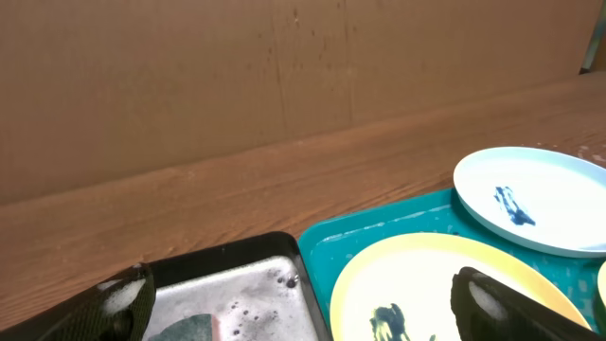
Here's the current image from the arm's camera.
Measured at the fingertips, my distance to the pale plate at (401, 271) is 9.3 inches.
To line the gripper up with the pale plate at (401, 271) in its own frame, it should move 3.8 inches to the right and 5.8 inches down.
